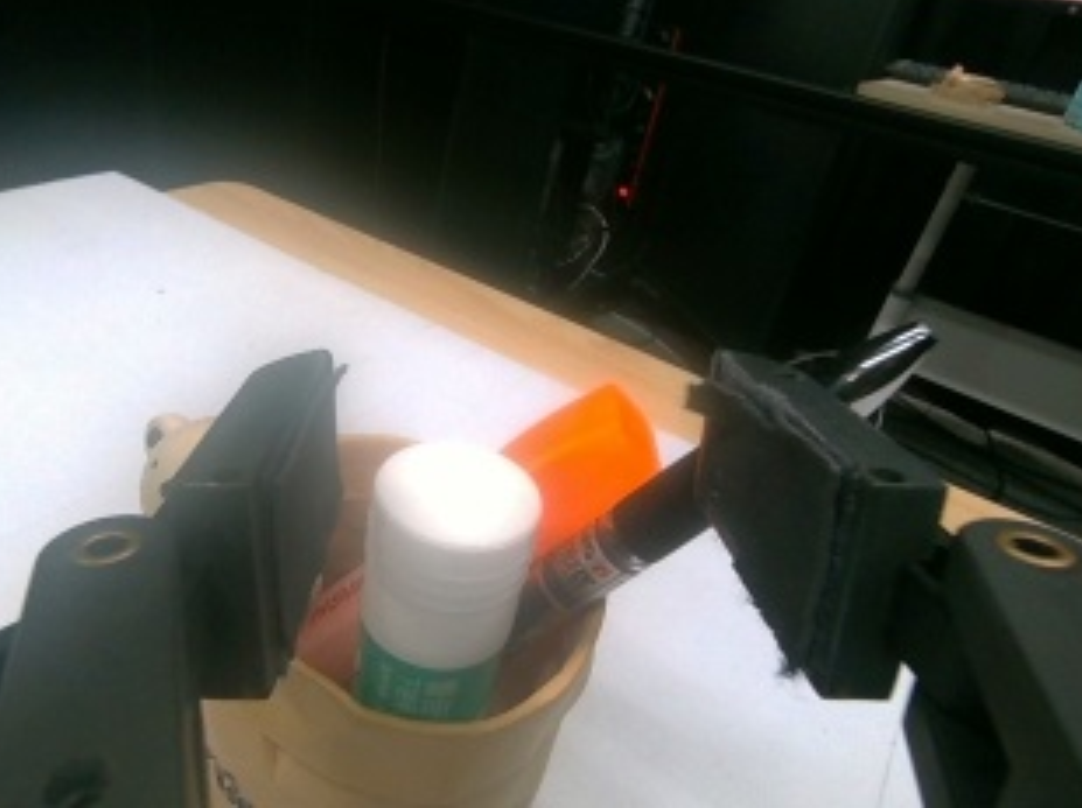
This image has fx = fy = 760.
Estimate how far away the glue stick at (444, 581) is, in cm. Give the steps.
Actual size ≈ 2.2 cm
Edges: (370, 569), (515, 594)
Size in the image = sqrt((515 - 370)^2 + (594 - 569)^2) = 147 px
Depth = focal length * actual size / size in the image = 760 * 2.2 / 147 = 11.4 cm
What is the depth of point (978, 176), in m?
1.263
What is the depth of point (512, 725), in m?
0.118
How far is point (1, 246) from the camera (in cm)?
39.4
